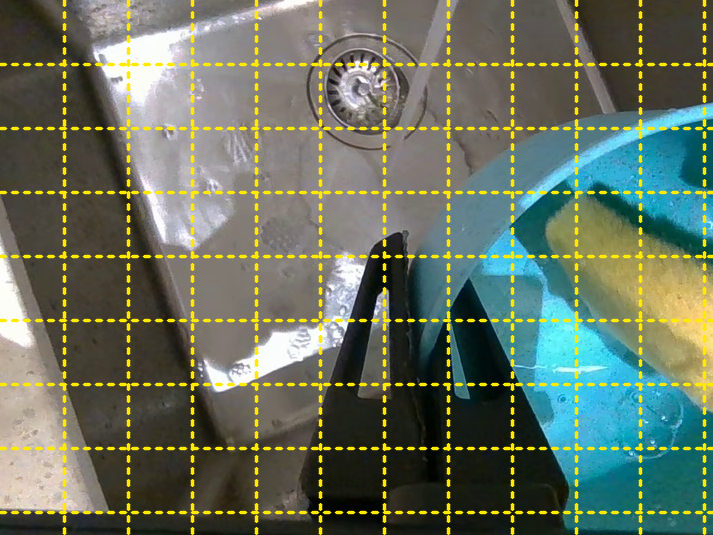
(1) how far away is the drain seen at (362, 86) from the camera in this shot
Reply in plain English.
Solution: The drain seen at (362, 86) sits 481 millimetres from the camera.
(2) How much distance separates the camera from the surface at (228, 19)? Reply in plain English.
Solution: The surface at (228, 19) lies at roughly 465 millimetres from the camera.
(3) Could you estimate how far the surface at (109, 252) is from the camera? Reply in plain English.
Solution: In camera coordinates, the surface at (109, 252) has a depth of 340 millimetres.
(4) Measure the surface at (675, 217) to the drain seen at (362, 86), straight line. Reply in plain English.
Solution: The real-world distance between the surface at (675, 217) and the drain seen at (362, 86) is approximately 382 millimetres.
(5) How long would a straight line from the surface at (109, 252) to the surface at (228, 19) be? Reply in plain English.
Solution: The direct distance between the surface at (109, 252) and the surface at (228, 19) works out to 262 millimetres.
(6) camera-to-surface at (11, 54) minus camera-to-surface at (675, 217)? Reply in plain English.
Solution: Depth-wise, the surface at (11, 54) exceeds the surface at (675, 217) by 150 millimetres.
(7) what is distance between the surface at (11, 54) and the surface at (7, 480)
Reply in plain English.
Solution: The surface at (11, 54) and the surface at (7, 480) sit about 248 millimetres from each other.
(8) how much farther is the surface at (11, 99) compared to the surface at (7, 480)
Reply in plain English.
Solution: Subtracting the depth of the surface at (7, 480) from that of the surface at (11, 99) gives 76 millimetres.
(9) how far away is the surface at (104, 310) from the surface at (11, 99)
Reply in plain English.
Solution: As the crow flies, the surface at (11, 99) to the surface at (104, 310) is 128 millimetres.
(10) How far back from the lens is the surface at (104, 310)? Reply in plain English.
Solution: Along the camera's viewing axis, the surface at (104, 310) is 295 millimetres out.
